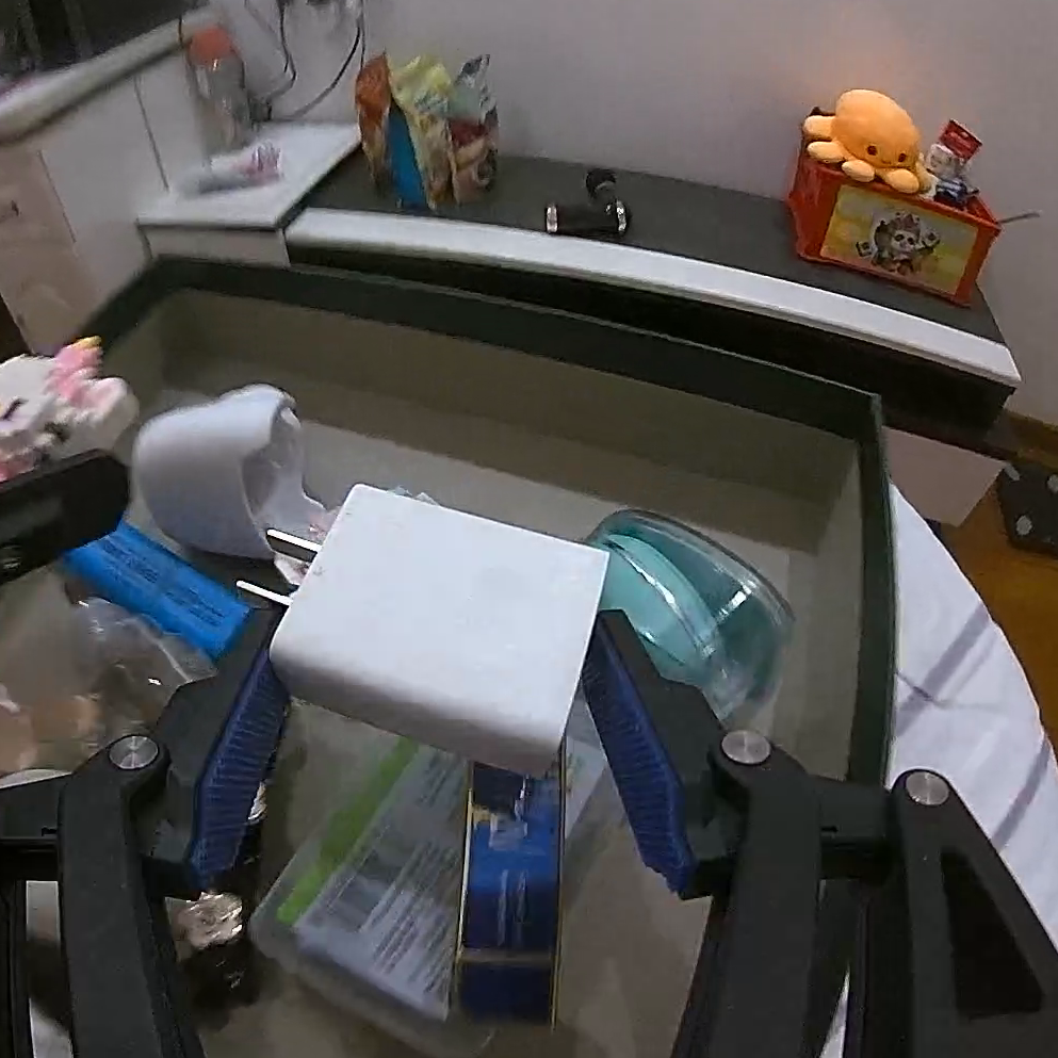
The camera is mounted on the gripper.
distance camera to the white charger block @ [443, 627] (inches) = 3.9
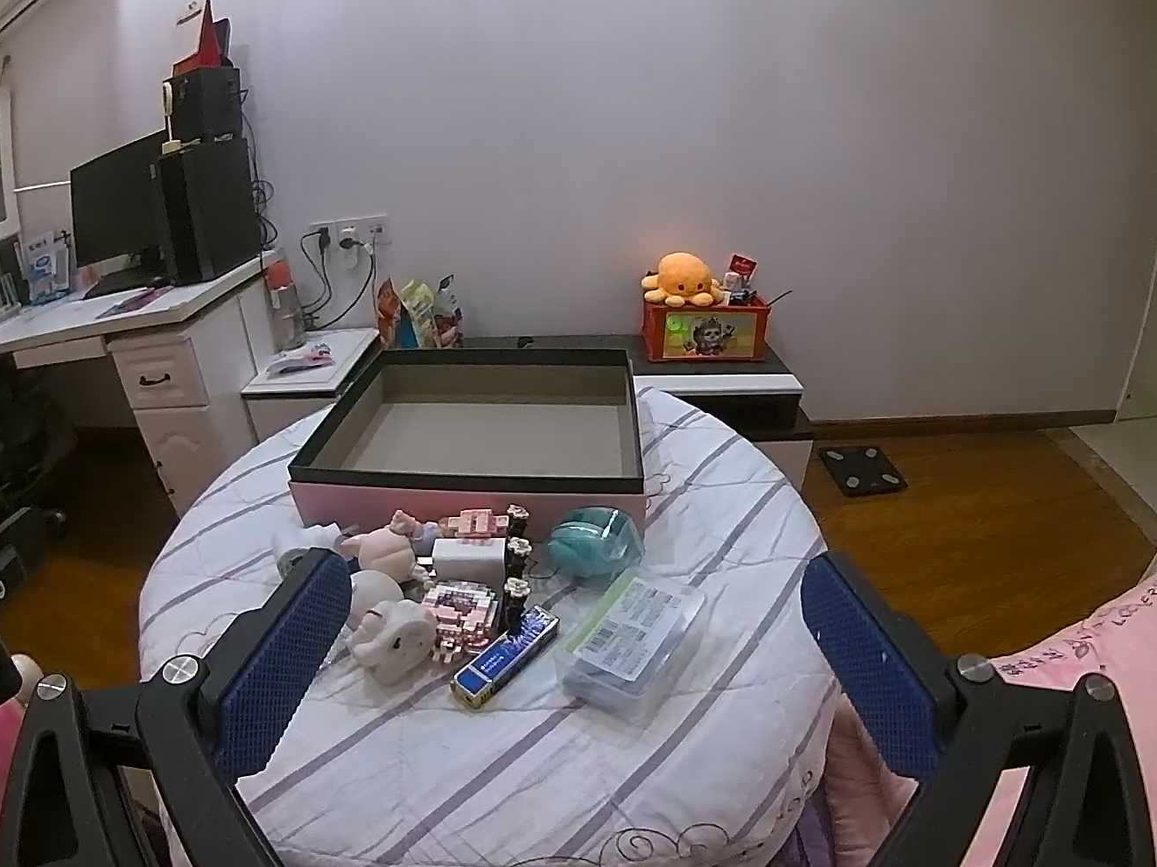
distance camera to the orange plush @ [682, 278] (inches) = 51.8
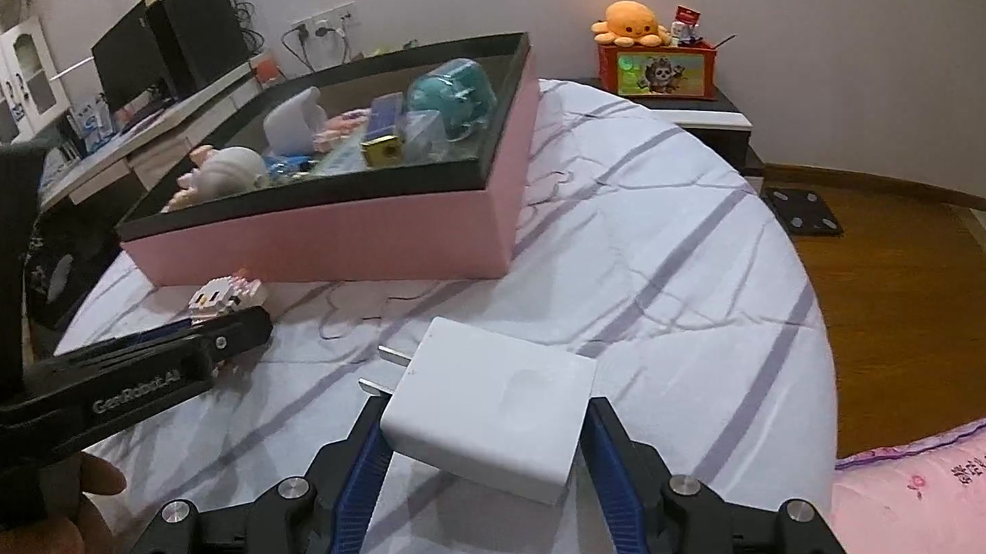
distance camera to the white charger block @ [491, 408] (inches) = 3.9
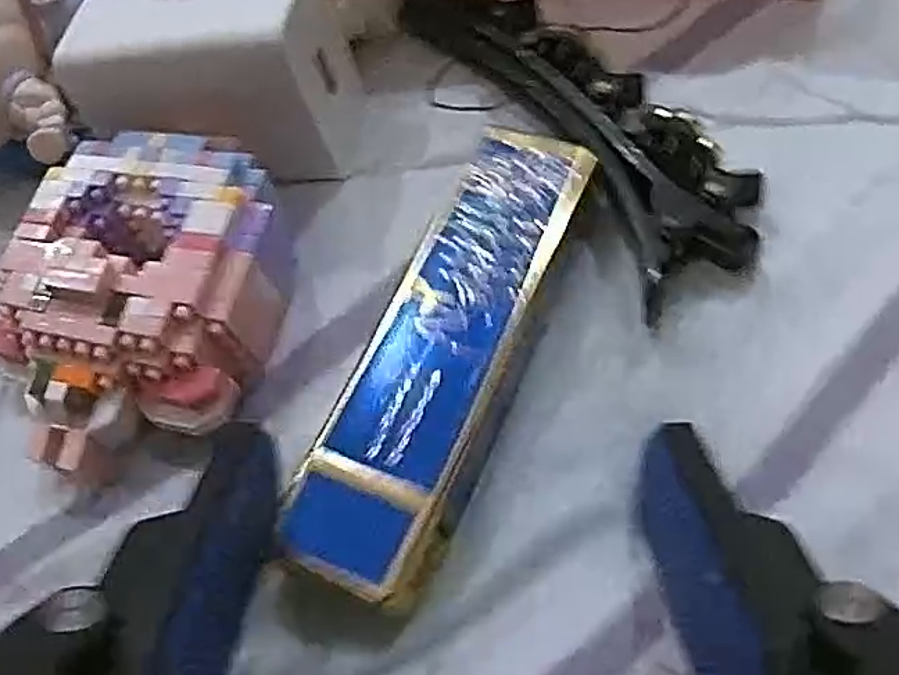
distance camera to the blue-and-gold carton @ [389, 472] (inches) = 4.3
